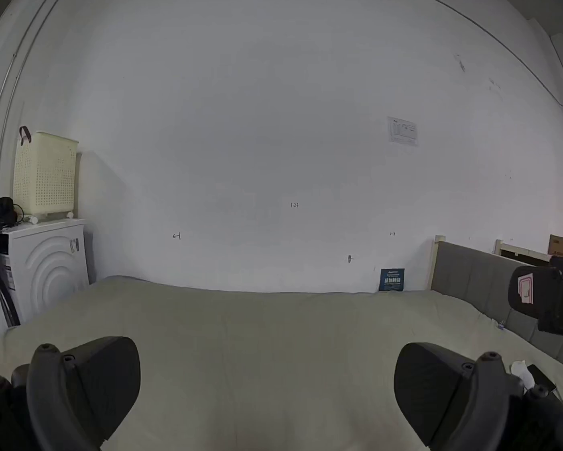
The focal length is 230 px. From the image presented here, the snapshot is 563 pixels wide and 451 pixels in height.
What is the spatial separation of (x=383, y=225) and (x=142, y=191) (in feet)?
4.628

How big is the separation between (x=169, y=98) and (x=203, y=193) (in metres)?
0.619

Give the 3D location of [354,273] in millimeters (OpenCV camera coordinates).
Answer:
(433, 278, 1277)

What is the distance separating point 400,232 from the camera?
1.281 metres

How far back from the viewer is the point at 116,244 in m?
1.143

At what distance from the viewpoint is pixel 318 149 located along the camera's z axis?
3.921 feet

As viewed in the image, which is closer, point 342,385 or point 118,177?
point 342,385

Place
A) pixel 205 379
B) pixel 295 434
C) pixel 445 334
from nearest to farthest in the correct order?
pixel 295 434
pixel 205 379
pixel 445 334

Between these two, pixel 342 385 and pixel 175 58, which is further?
pixel 175 58

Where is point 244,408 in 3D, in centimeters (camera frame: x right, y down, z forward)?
(-7.8, 40.9, 39.6)

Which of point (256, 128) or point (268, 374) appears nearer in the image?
point (268, 374)

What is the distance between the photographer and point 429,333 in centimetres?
71.9

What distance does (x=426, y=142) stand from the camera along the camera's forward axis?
4.116ft

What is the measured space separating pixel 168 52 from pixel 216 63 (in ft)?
1.151

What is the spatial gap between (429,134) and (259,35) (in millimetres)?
1259

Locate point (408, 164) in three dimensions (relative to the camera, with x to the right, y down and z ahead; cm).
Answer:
(78.9, -38.2, 125.3)

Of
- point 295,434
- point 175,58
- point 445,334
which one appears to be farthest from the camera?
point 175,58

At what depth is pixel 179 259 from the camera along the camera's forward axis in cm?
118.3

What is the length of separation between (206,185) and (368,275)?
1061 millimetres

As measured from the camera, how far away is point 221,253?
1200 mm

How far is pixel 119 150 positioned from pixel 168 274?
81.0 cm

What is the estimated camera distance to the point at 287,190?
1.201 metres

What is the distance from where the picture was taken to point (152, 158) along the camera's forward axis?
1.118 meters
